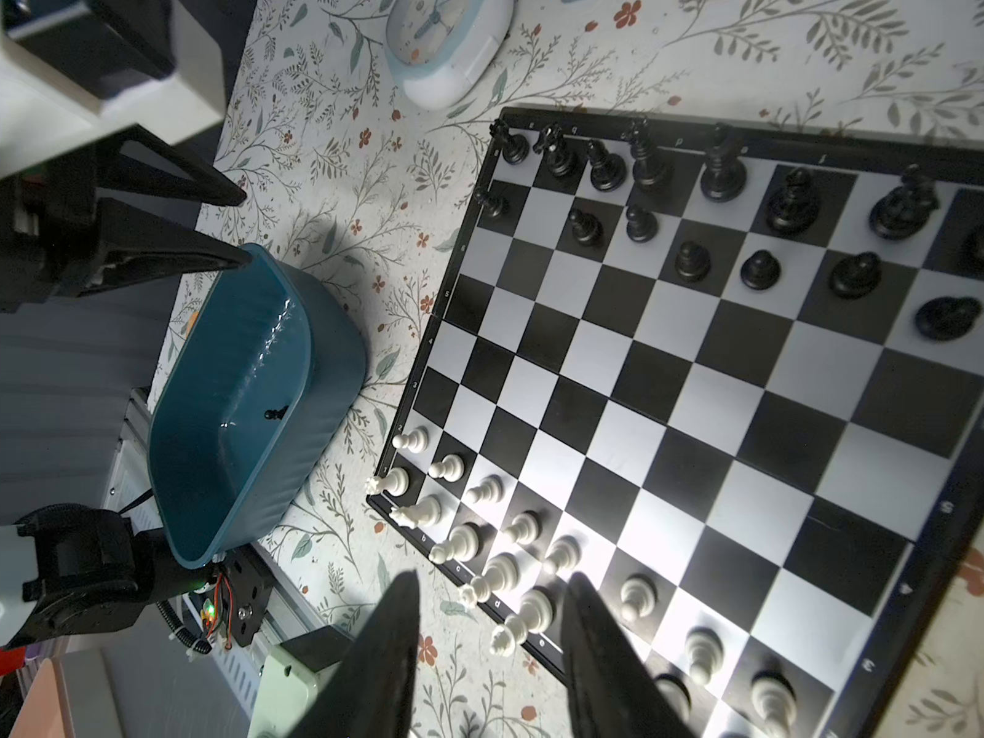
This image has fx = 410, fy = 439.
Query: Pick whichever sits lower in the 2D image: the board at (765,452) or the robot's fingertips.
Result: The robot's fingertips
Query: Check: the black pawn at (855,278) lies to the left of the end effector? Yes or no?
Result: No
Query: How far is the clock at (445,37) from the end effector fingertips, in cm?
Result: 34.0cm
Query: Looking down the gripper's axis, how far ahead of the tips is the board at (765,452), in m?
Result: 0.086m
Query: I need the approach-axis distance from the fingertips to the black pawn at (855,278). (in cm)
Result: 10.0cm
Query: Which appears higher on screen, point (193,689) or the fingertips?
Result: The fingertips
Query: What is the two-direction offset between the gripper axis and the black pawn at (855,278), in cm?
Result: Right 14.9cm; up 4.0cm
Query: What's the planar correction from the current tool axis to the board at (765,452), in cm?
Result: Right 12.5cm; down 3.2cm
